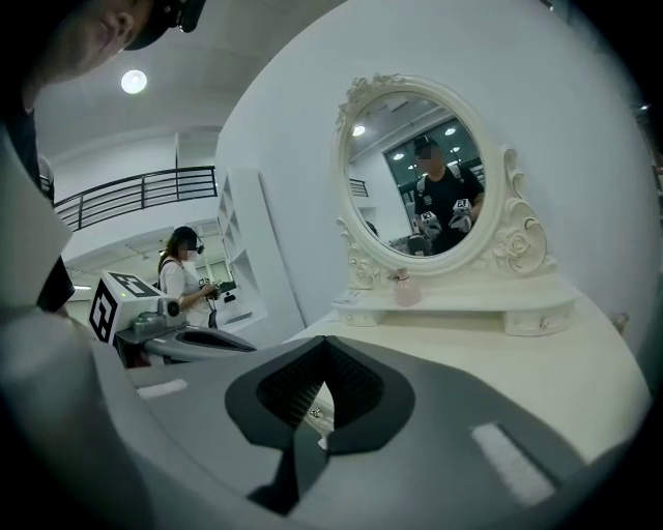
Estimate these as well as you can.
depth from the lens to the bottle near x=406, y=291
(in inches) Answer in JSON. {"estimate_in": 15.9}
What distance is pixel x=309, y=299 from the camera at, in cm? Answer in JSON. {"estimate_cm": 106.8}
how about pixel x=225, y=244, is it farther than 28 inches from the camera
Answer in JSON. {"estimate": true}
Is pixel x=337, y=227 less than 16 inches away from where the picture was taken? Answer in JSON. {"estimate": false}
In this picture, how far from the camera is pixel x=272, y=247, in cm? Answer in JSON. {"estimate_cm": 114.4}
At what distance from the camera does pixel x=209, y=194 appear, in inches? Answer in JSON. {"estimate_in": 107.5}
